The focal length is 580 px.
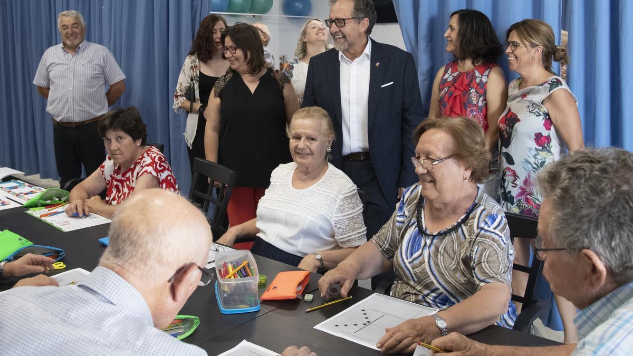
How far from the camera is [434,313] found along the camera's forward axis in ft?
5.52

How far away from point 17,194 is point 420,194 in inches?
89.1

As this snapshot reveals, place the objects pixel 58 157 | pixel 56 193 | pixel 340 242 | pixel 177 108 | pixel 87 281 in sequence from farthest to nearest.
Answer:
pixel 58 157
pixel 177 108
pixel 56 193
pixel 340 242
pixel 87 281

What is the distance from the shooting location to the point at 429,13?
343 centimetres

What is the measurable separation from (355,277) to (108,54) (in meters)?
4.08

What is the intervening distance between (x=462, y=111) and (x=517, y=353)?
1.84m

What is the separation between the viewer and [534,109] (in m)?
2.77

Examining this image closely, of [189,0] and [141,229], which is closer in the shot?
[141,229]

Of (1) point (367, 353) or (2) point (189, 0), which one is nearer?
(1) point (367, 353)

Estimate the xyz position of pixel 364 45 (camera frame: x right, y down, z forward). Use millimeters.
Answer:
(268, -739, 3223)

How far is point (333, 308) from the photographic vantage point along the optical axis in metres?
1.76

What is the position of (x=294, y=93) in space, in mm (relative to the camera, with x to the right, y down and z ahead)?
(-141, -533, 3639)

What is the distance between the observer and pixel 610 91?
2865 millimetres

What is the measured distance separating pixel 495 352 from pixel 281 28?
566 cm

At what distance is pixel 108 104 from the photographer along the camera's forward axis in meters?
5.42

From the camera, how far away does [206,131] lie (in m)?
3.74

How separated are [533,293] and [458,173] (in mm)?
532

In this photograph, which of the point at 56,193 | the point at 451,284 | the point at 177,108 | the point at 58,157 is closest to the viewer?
the point at 451,284

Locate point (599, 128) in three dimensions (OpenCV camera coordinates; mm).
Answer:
(1387, -240, 2840)

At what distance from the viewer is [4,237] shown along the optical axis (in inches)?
89.1

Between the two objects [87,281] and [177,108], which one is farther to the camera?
[177,108]

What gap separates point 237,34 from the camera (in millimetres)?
3432

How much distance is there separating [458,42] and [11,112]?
655 centimetres
